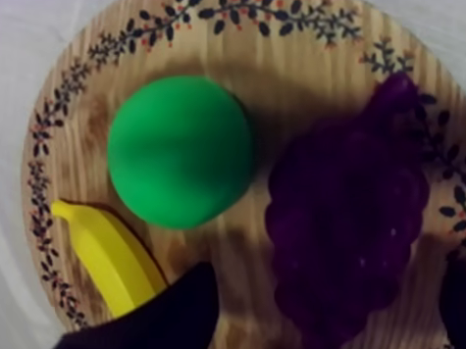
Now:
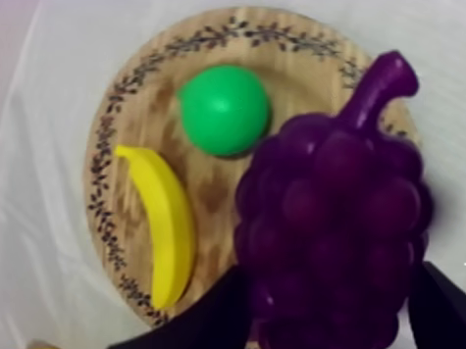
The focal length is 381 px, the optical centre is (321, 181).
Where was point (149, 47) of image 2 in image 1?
[70, 55]
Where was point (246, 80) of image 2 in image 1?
[207, 103]
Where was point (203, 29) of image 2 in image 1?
[138, 17]
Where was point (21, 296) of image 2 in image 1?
out of view
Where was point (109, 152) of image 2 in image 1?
[48, 209]
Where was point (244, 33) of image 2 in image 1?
[199, 14]
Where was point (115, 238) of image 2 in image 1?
[82, 315]
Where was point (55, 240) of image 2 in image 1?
[20, 309]
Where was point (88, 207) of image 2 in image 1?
[42, 277]
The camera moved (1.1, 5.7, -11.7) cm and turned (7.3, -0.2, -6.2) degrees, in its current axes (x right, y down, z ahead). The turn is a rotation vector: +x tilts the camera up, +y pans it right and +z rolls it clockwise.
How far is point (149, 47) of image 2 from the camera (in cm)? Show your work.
In image 1: (70, 55)
Lens distortion: too large to triangulate
Depth by eye ≈ 32.4 cm
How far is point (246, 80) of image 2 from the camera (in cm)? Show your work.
In image 1: (207, 103)
Lens distortion: too large to triangulate
Depth by eye ≈ 27.2 cm
